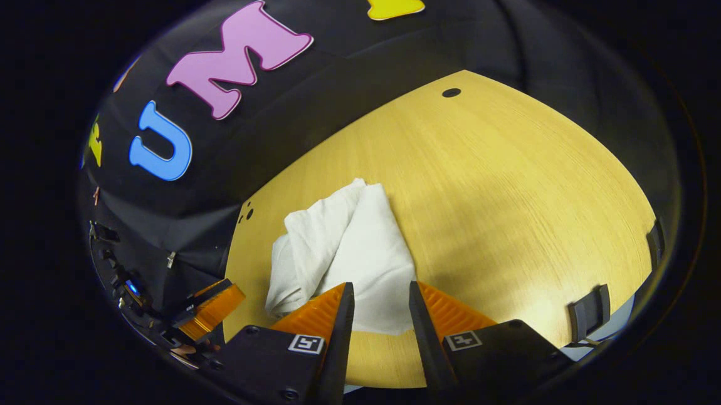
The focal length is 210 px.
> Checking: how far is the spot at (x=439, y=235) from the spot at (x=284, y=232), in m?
0.45 meters
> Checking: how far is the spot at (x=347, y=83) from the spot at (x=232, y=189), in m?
0.69 meters
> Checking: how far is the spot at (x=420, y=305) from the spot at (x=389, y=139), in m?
0.49 meters
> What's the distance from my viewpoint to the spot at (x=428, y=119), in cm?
47 centimeters
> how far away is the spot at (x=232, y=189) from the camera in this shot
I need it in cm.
78 centimeters
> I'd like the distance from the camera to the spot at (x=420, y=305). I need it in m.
0.11 meters
